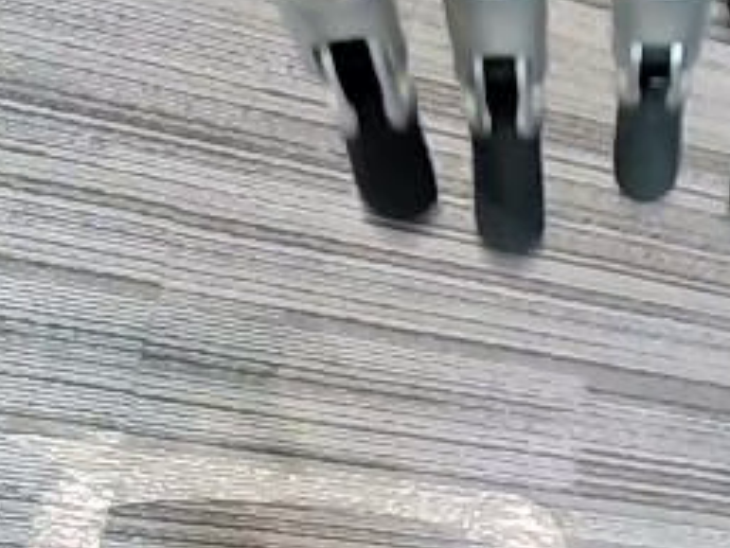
1. Under 10in from the camera, the spot at column 83, row 103?
A. Yes
B. No
B.
2. Could you estimate how far the spot at column 555, row 495 is from the camera?
A. 12.0in
B. 41.2in
C. 6.5in
D. 22.2in
D.
3. I'm trying to tell which is farther from the camera, the spot at column 370, row 418 or the spot at column 535, row 38.
A. the spot at column 370, row 418
B. the spot at column 535, row 38
A.
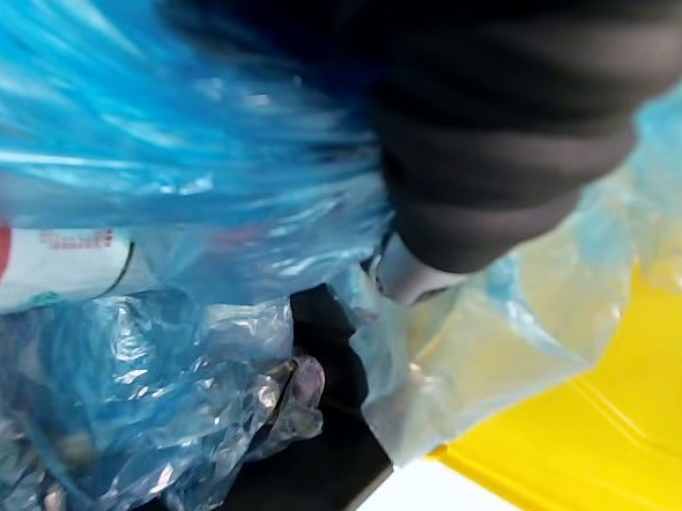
4. Under 8in from the camera, the spot at column 232, row 239?
A. No
B. Yes
B.
5. Could you estimate how far the spot at column 645, row 43 is from the camera?
A. 1.3in
B. 1.9in
B.
6. I'm trying to tell which is farther from the camera, the spot at column 364, row 197 or the spot at column 271, row 34.
A. the spot at column 271, row 34
B. the spot at column 364, row 197
B.
